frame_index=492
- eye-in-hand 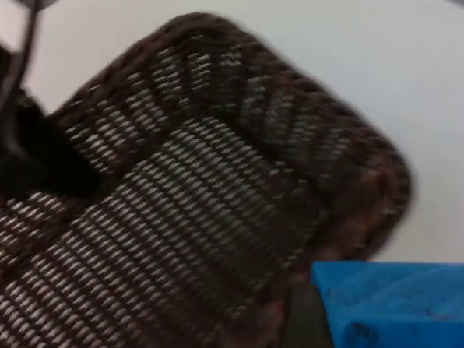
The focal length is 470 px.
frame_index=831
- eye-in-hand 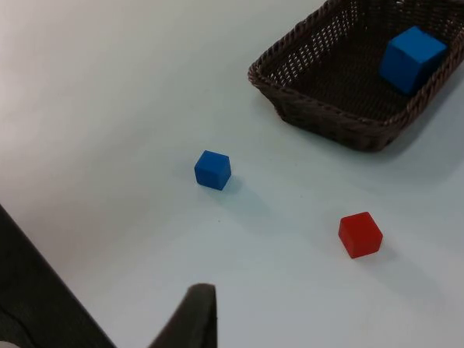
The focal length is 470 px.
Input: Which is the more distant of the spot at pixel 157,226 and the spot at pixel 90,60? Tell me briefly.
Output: Farther: the spot at pixel 90,60
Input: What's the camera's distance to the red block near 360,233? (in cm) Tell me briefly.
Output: About 43.7 centimeters.
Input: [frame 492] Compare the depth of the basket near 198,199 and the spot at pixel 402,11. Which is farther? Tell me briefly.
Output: Probably the spot at pixel 402,11.
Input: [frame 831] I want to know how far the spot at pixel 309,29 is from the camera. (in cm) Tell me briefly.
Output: About 60.3 centimeters.
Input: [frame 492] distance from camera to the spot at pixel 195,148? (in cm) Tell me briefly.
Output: About 46.7 centimeters.
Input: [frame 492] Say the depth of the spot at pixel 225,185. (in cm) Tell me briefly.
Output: About 44.7 centimeters from the camera.
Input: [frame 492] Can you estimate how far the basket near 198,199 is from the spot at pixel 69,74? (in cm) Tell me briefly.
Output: ~21.8 centimeters
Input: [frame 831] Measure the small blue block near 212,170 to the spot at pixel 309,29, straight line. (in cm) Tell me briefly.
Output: Around 23.8 centimeters.
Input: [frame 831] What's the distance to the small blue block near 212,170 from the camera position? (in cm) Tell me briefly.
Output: Roughly 49.6 centimeters.
